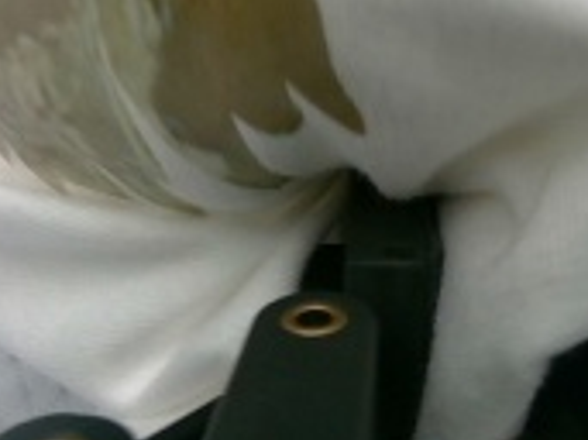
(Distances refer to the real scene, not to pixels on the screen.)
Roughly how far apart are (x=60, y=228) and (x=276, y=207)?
0.030m

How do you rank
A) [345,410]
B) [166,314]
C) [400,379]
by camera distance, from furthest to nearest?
[166,314] → [400,379] → [345,410]

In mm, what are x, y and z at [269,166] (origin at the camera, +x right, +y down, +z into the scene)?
(-3, -6, 91)

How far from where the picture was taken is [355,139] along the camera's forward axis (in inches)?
3.27

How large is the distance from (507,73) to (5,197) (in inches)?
2.78

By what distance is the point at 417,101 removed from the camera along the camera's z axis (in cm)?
7.6

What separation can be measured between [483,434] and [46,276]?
0.064 m

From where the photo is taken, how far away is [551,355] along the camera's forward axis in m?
0.077

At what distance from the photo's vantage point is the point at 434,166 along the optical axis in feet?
0.272

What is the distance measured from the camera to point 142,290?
0.104 metres

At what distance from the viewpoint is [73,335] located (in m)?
0.109

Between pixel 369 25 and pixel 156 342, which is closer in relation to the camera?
pixel 369 25

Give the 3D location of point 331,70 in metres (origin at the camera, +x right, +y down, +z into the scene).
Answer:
(0.004, -0.015, 0.077)

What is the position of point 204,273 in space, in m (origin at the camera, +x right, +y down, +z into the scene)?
(-0.011, 0.007, 0.101)

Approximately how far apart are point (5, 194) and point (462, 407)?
68mm

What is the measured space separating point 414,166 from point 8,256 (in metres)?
0.061

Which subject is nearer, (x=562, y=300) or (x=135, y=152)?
(x=562, y=300)

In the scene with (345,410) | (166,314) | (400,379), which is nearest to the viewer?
(345,410)

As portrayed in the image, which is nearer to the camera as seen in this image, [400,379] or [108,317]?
[400,379]

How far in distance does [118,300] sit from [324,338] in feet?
0.138

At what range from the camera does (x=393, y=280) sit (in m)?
0.082

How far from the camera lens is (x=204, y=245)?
0.100 metres

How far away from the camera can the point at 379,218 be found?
8.8 centimetres
